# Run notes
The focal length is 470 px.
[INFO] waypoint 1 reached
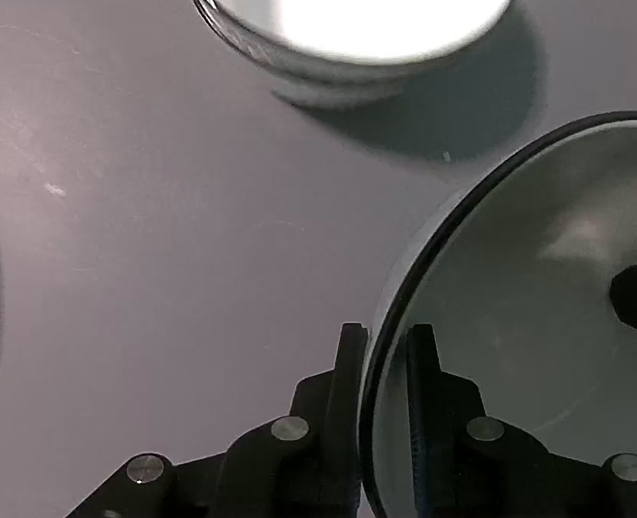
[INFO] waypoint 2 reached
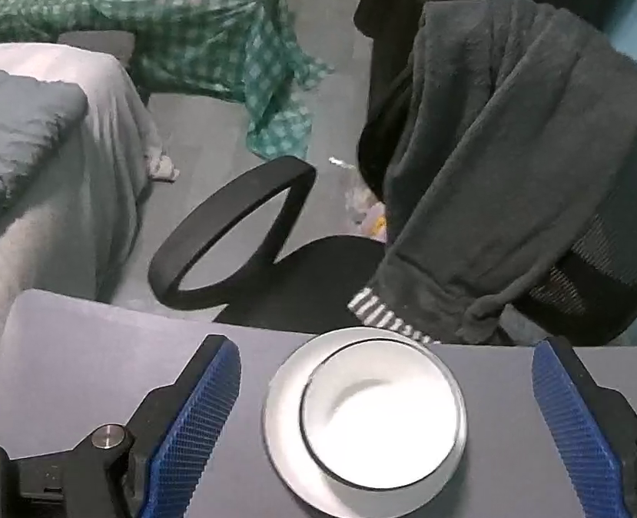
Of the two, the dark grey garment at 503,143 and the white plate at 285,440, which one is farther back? the dark grey garment
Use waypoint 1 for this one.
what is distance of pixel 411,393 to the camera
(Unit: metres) 0.092 meters.
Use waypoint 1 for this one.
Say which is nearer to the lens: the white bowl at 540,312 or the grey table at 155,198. The white bowl sits closer.
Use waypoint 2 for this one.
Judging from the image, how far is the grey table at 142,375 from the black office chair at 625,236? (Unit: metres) Estimated: 0.554 meters.
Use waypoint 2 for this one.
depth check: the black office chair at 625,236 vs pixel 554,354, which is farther That's the black office chair at 625,236.
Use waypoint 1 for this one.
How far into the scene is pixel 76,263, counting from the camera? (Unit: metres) Maybe 0.180 meters.
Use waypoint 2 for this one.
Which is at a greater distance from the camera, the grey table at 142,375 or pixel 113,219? I think pixel 113,219.
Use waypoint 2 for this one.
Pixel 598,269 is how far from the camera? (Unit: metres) 0.526 meters or so.
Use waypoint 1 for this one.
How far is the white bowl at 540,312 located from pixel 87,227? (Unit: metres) Just about 0.173 meters.
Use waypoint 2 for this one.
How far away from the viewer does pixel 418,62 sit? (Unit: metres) 0.497 meters.
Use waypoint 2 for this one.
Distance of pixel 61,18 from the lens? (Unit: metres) The depth is 1.206 meters.
